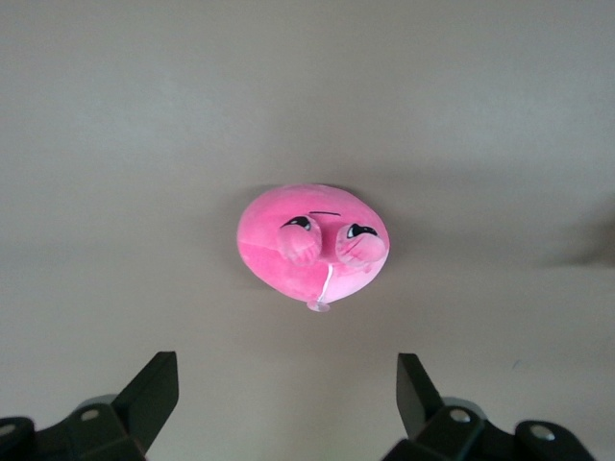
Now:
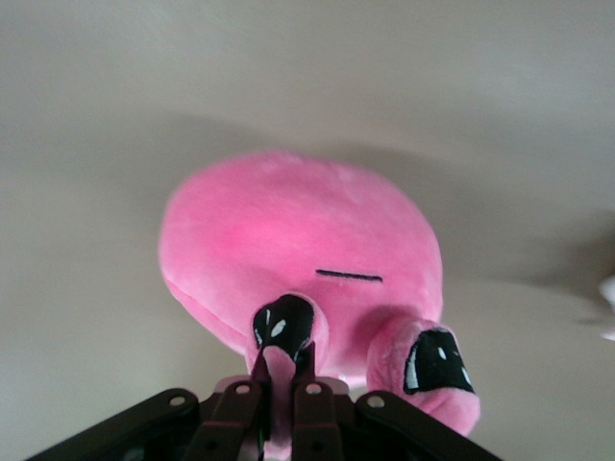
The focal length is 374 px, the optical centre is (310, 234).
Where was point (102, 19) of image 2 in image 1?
[221, 125]
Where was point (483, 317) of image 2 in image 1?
[544, 301]
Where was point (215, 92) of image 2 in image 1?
[306, 160]
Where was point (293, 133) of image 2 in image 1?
[367, 180]
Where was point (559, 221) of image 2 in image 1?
[583, 207]
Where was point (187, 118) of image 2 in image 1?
[286, 183]
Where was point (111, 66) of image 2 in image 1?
[228, 156]
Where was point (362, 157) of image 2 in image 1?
[422, 188]
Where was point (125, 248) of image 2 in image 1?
[240, 298]
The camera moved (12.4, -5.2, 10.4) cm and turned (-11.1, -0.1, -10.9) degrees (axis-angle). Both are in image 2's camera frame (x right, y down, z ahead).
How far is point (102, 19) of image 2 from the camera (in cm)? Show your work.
Same point in image 1: (221, 125)
Lens distortion: small
With the camera's turn undone = (221, 125) rotated by (11.1, 0.1, 10.9) degrees = (246, 24)
Shift in x = 246 - 102 = 144 px
Pixels from centre = 246 - 310 = -64 px
Depth = (focal length * move right - pixels from centre * move ahead) / shift = (374 * 12.4 - (-64) * 10.4) / 144 = (4637.6 - (-665.6)) / 144 = 5303.2 / 144 = 36.8 cm
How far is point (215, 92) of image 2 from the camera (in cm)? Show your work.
Same point in image 1: (306, 160)
Lens distortion: small
With the camera's turn undone = (306, 160) rotated by (11.1, 0.1, 10.9) degrees = (329, 82)
Shift in x = 329 - 215 = 114 px
Pixels from centre = 329 - 310 = 19 px
Depth = (focal length * move right - pixels from centre * move ahead) / shift = (374 * 12.4 - 19 * 10.4) / 114 = (4637.6 - 197.6) / 114 = 4440 / 114 = 38.9 cm
